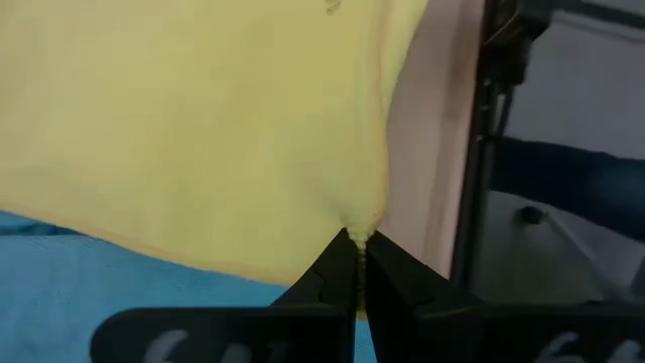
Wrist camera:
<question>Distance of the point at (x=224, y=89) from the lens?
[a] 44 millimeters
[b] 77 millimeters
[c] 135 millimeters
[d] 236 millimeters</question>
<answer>d</answer>
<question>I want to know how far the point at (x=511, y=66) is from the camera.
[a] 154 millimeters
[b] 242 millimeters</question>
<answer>b</answer>
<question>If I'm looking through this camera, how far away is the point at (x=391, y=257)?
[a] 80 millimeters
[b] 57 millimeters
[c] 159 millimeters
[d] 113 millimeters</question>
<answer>a</answer>
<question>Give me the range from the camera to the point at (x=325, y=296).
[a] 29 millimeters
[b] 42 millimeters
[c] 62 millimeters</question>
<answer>c</answer>
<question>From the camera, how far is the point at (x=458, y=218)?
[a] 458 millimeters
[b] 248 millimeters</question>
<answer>b</answer>
